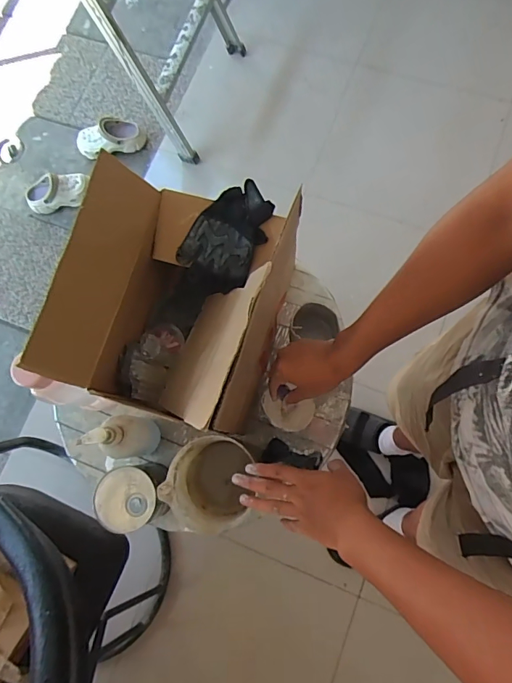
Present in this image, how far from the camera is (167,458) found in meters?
0.840

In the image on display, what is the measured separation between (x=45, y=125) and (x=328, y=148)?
1.194 meters

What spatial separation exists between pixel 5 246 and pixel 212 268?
133.4 centimetres

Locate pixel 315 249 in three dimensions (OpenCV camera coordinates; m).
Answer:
(0.207, -0.324, 1.537)

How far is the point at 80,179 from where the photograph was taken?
5.478 ft

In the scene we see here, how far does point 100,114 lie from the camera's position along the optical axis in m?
1.834

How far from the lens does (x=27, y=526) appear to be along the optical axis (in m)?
0.773

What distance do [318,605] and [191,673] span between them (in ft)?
1.441

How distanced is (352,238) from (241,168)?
596mm

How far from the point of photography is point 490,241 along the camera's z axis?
412mm

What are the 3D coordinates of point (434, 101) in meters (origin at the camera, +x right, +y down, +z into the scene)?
(0.745, -0.999, 1.829)

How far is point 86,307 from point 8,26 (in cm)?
215.3

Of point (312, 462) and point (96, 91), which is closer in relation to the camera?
point (312, 462)

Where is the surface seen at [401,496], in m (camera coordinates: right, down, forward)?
(0.450, 0.479, 1.357)

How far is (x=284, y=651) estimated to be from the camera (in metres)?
1.382

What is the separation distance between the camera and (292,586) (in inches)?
56.80

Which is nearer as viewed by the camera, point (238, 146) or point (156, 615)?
point (156, 615)

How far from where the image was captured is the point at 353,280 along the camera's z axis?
1.570 metres

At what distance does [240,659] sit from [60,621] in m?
0.908

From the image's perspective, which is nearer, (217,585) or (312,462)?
(312,462)

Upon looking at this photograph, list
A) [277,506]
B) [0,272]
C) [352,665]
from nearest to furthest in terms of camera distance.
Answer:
[277,506], [352,665], [0,272]

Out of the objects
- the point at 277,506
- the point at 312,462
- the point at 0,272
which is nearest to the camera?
the point at 277,506

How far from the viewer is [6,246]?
67.31 inches
